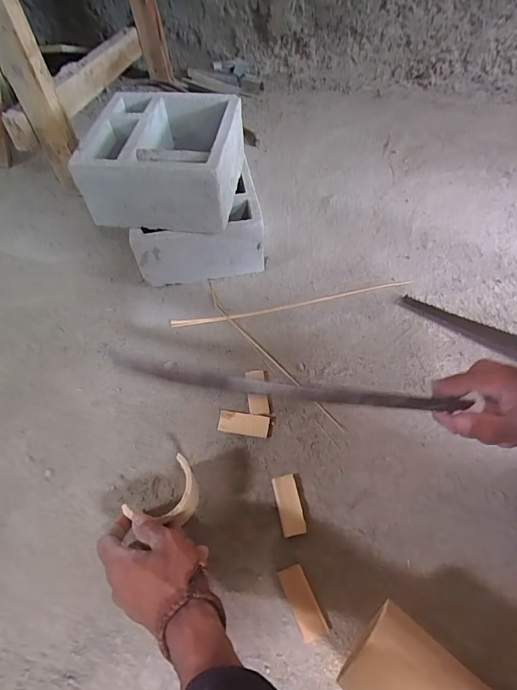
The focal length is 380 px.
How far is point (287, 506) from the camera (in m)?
0.43
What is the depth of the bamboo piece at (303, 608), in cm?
38.8
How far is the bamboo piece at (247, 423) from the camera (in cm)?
49.5
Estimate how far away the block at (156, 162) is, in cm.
56.3
